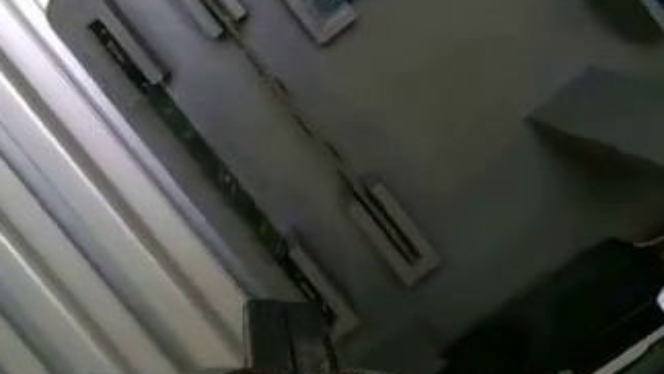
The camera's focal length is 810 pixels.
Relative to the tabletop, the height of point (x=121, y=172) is 0 millimeters.
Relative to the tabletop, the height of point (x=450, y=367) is 50 millimeters.
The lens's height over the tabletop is 309 millimeters.
